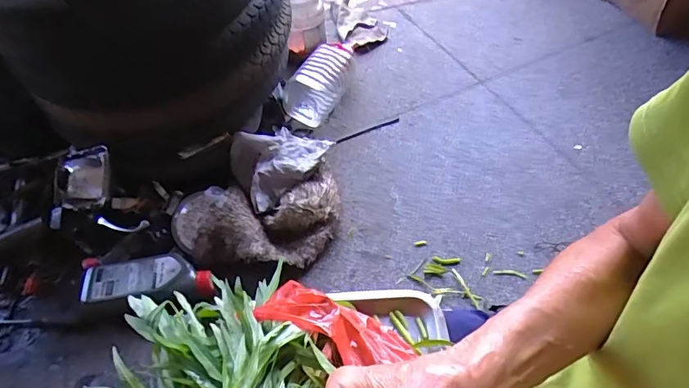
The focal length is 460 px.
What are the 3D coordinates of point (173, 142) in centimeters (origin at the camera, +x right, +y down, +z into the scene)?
(-33.4, -10.0, 89.0)

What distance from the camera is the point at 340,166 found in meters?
1.049

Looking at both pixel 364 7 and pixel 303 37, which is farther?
pixel 364 7

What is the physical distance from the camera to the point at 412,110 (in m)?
1.157

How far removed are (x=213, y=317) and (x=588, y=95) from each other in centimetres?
108.5

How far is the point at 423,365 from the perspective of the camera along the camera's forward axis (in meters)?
0.250

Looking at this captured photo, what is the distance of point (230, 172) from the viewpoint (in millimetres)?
985

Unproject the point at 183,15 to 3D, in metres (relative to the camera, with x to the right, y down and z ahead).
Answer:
(-0.261, -0.290, 0.741)

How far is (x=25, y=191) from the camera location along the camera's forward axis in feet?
3.180

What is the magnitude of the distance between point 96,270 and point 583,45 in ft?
4.415

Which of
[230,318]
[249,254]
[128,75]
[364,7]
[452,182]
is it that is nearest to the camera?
[230,318]

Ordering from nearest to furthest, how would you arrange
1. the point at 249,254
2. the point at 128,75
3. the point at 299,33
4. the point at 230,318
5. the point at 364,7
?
the point at 230,318, the point at 128,75, the point at 249,254, the point at 299,33, the point at 364,7

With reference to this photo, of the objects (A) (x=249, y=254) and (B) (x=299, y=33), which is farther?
(B) (x=299, y=33)

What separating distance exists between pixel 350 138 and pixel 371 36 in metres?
0.374

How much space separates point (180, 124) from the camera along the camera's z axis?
86.8 centimetres

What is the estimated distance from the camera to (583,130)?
108.3 centimetres

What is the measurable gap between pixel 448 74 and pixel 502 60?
0.520 ft

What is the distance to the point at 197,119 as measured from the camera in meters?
0.878

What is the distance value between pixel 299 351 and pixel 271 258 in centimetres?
46.3

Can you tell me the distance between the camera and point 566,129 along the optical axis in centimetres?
108.8

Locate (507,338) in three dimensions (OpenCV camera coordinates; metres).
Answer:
(0.097, 0.086, 0.272)

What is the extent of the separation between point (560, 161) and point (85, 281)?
3.321 feet

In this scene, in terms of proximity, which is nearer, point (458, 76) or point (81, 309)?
point (81, 309)
